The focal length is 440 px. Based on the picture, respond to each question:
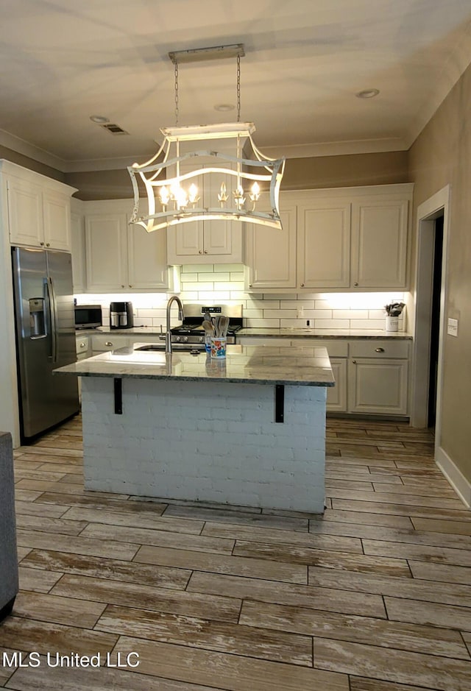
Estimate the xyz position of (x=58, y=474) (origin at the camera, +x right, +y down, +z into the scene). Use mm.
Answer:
(-1326, 965, 3301)

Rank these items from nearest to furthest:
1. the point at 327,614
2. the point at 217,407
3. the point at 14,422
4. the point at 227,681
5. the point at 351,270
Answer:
the point at 227,681 → the point at 327,614 → the point at 217,407 → the point at 14,422 → the point at 351,270

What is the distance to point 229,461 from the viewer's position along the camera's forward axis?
2.76 metres

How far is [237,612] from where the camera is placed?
1.86 meters

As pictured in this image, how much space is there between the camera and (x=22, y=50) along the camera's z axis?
9.29 feet

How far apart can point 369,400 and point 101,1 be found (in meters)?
3.86

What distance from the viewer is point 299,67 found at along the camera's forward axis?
310cm

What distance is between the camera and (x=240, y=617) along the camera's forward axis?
1.84 m

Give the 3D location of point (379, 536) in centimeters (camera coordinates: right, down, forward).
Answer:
(80, 106, 244)

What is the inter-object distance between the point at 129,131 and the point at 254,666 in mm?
4358

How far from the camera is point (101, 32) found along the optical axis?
2.66 metres

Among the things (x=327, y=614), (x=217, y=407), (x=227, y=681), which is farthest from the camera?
(x=217, y=407)

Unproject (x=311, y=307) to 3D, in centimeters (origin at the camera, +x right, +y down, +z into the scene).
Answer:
(87, -43, 503)

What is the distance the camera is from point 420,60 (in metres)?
2.98

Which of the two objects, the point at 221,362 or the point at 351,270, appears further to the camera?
the point at 351,270

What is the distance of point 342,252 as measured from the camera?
4641 mm

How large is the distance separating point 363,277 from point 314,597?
3.39 metres

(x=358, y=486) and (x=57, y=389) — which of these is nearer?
(x=358, y=486)

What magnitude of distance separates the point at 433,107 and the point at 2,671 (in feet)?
14.5

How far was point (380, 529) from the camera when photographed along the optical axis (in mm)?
2512

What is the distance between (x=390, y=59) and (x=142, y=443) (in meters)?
3.07

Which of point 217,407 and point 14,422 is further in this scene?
point 14,422

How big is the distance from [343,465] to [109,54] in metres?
3.35
